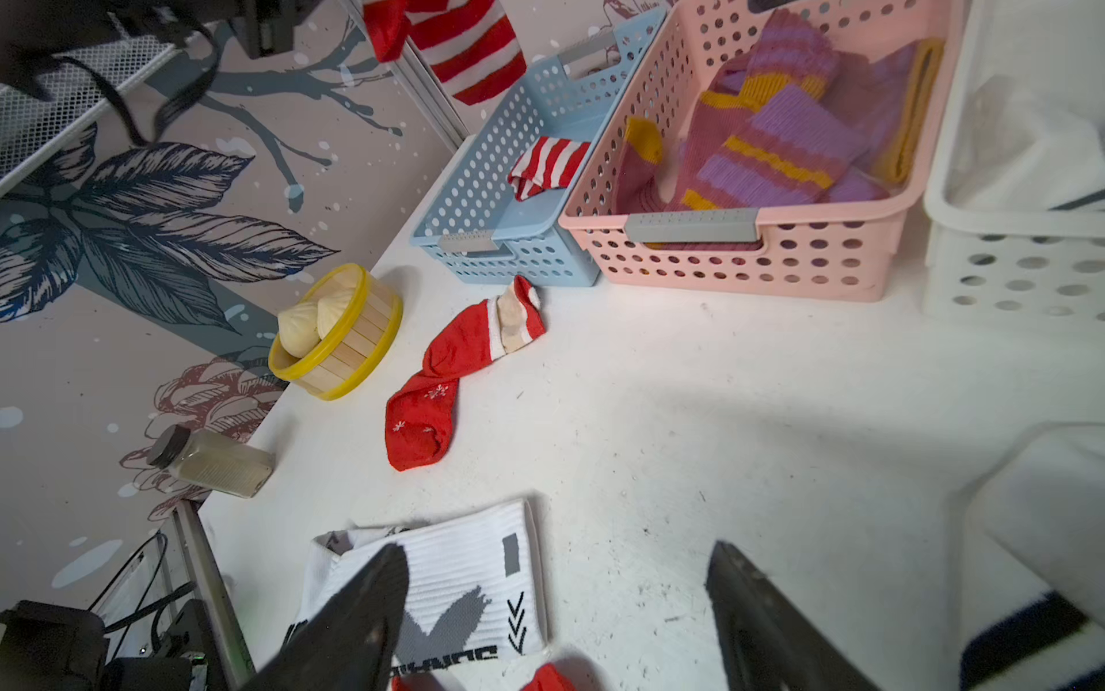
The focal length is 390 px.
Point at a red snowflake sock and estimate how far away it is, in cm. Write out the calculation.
Pixel: (496, 325)
Edge pixels: (388, 458), (530, 284)
Apparent size = √((530 − 388)² + (458 − 284)²) = 225 px
Real size ≈ 20.8 cm
Depth = focal length × real size ÷ apparent size = 390 × 20.8 ÷ 225 = 36.1 cm
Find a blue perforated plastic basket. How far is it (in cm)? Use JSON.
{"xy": [492, 236], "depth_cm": 32.7}
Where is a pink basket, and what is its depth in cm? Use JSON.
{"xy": [830, 246], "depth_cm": 21.0}
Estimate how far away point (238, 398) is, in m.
0.598
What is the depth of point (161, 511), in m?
0.551
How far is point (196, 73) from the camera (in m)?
0.513
